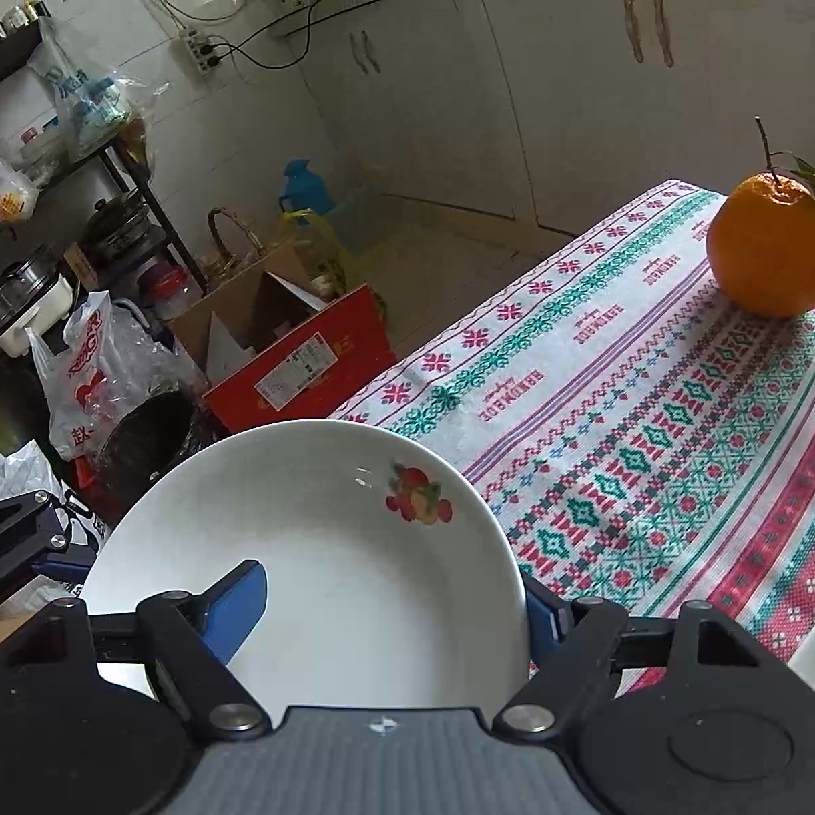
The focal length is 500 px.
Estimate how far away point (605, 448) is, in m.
0.204
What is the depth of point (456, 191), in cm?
129.4
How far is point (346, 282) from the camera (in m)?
1.136
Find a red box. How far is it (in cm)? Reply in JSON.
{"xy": [253, 306], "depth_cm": 96.8}
